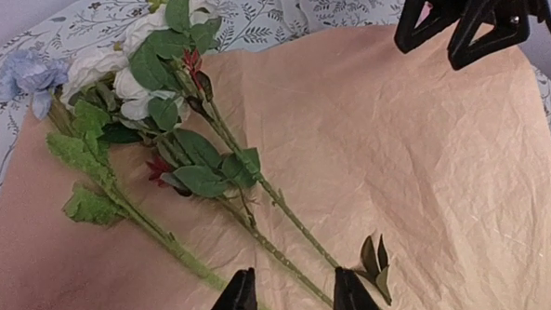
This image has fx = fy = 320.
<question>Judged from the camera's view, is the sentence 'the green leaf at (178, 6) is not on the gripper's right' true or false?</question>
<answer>true</answer>
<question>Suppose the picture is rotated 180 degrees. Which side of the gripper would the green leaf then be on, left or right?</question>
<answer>right</answer>
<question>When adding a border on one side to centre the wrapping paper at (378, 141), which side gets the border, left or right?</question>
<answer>right</answer>
